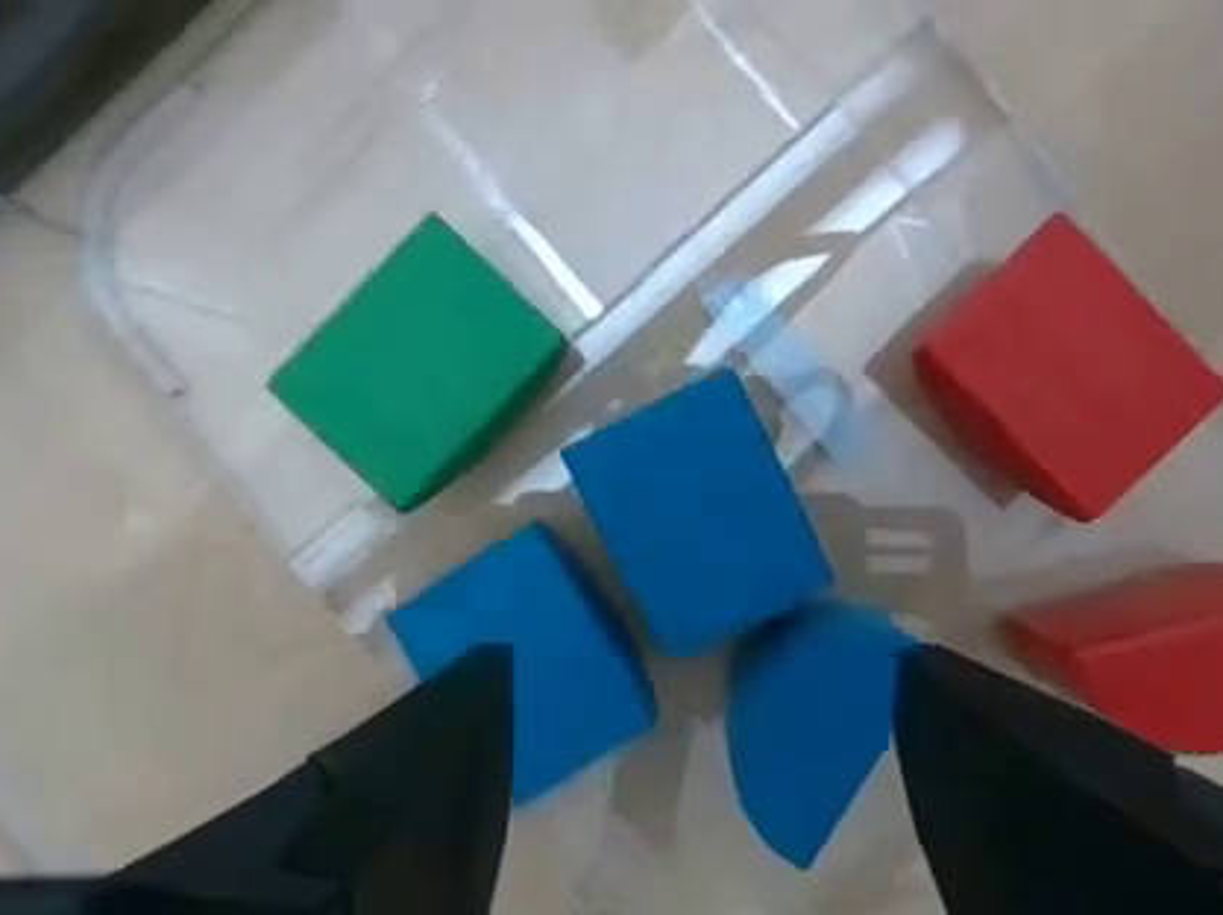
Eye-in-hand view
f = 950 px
If the image were rotated 180 degrees, which side of the red block located at (1066, 379) would the green block located at (420, 368) be on, left or right? Answer in JSON. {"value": "right"}
To widen the gap between the short blue block located at (819, 664) and the green block located at (420, 368) by moving only the short blue block located at (819, 664), should it be shoved right or left in the image? Answer in JSON. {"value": "right"}
If the image were rotated a full 360 degrees, which side would the short blue block located at (819, 664) be on, right or left? Answer in JSON. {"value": "right"}
